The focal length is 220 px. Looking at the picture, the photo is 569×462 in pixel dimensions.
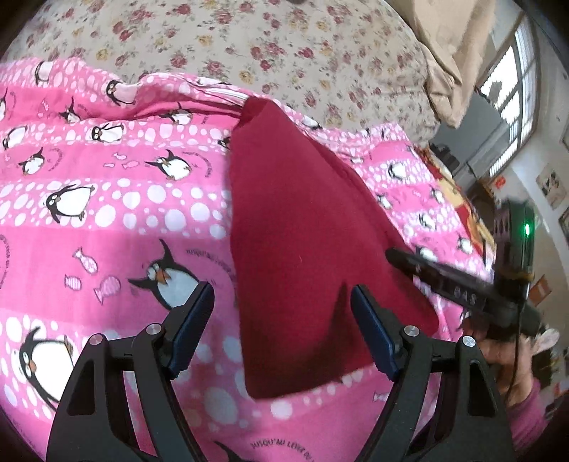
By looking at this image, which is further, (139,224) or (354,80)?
(354,80)

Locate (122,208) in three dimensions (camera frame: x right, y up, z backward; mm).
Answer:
(-131, 21, -145)

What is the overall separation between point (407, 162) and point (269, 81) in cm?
36.8

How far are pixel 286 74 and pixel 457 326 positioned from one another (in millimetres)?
516

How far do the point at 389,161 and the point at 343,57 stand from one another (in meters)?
0.271

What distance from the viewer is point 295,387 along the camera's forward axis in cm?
10.8

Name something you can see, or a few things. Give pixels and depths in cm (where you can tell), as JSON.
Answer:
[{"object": "folded dark red garment", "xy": [302, 231]}, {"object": "pink penguin blanket", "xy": [106, 213], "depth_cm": 13.4}, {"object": "beige cloth", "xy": [452, 53]}]

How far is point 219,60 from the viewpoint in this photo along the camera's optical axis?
0.880 ft

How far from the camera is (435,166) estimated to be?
1.840ft

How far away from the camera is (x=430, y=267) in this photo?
15.4cm

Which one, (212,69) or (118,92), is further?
(212,69)

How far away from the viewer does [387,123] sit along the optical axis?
1.531ft

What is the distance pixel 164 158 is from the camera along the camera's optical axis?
0.697ft

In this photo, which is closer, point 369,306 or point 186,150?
point 369,306

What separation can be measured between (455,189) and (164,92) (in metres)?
0.696

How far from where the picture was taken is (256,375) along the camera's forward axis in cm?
10.8

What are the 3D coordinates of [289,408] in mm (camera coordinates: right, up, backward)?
(5, -112, -107)

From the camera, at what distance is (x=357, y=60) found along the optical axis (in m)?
0.384
